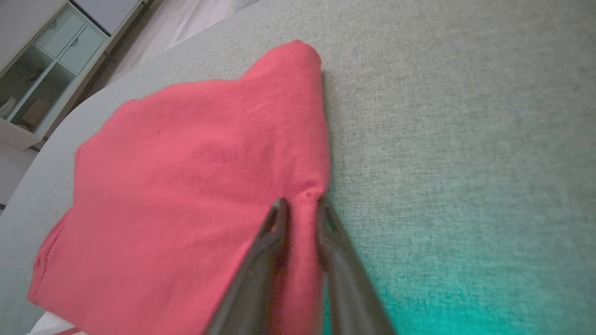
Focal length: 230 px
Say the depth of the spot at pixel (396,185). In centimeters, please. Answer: 9.4
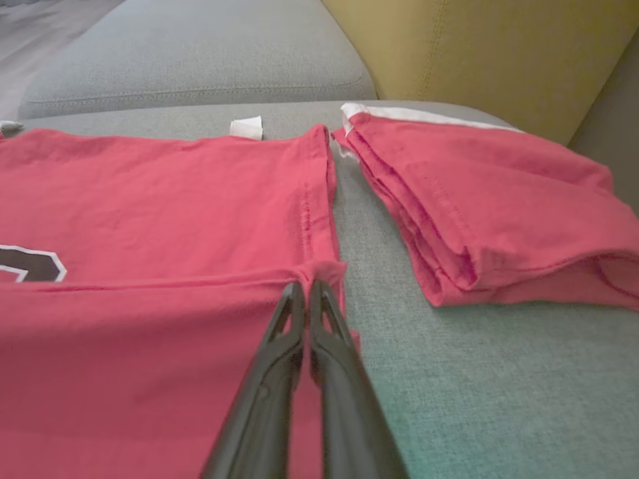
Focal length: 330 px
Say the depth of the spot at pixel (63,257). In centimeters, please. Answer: 16.0
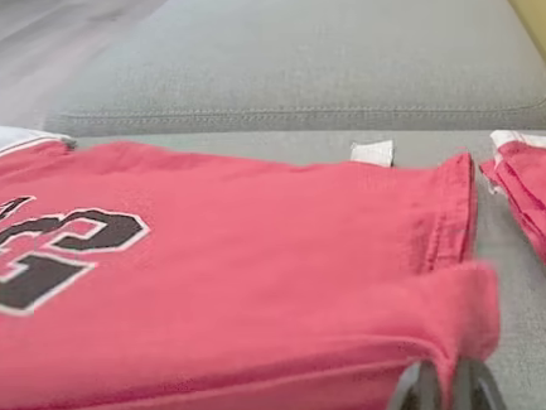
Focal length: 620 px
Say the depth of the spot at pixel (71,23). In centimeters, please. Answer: 264.1
